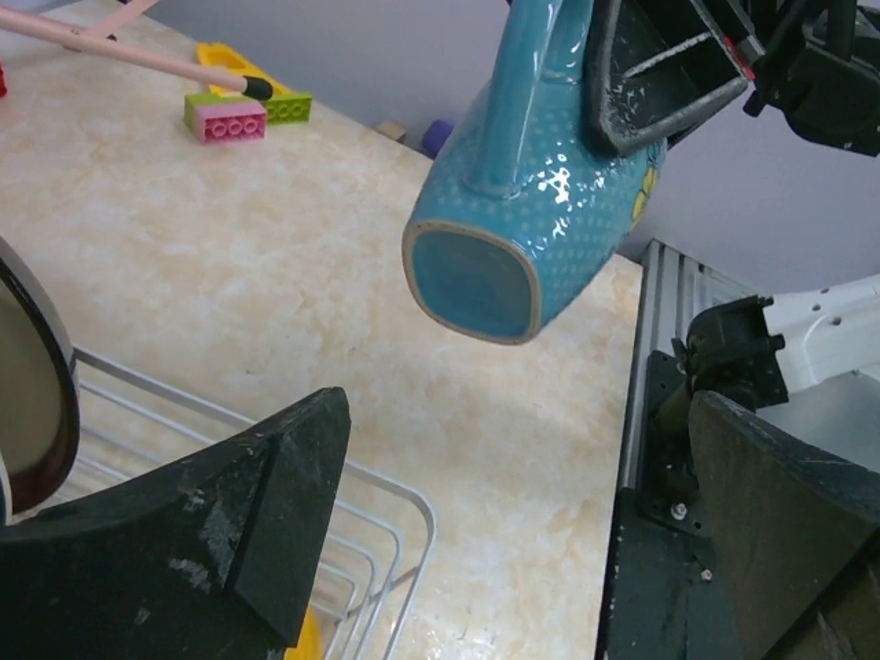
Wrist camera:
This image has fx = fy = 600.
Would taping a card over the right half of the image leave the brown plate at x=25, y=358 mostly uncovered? yes
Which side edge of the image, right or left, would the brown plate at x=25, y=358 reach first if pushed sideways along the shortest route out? left
